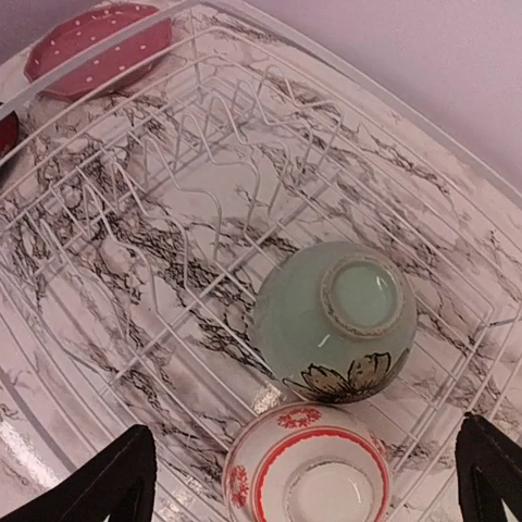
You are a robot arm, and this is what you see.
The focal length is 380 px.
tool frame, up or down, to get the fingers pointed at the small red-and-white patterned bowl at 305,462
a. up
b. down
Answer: b.
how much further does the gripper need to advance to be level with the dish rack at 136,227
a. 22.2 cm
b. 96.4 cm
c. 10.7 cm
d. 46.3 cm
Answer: a.
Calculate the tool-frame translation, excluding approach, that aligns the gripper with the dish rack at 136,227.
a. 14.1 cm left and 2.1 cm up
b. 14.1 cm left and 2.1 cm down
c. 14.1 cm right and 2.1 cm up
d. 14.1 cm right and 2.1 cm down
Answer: b.
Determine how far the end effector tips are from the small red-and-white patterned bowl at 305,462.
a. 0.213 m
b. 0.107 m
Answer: b.
